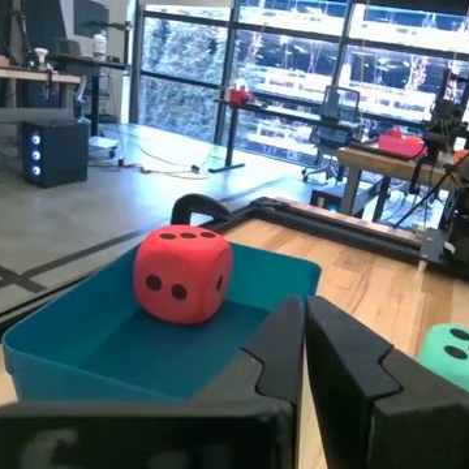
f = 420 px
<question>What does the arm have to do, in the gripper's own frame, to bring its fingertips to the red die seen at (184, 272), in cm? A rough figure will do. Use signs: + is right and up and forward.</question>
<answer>-9, -11, 27</answer>
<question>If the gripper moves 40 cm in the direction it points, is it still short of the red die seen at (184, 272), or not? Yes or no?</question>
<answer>no</answer>
